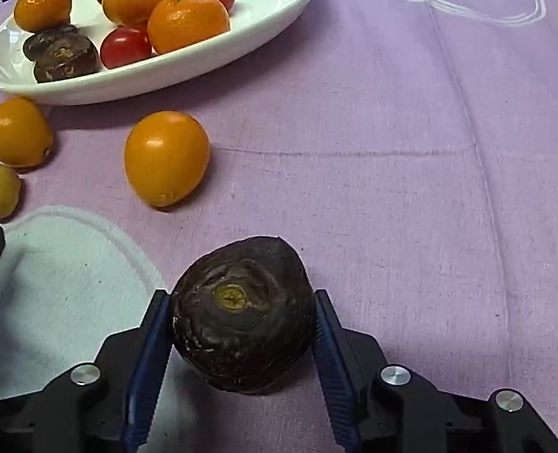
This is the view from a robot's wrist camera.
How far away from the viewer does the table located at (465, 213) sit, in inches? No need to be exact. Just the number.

6

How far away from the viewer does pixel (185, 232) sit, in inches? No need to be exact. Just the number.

6

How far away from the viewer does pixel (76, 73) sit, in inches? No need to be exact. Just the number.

8

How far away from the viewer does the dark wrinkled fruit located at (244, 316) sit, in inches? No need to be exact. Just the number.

4

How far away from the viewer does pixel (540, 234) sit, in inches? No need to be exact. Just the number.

6

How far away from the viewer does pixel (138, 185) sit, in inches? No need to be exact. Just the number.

6

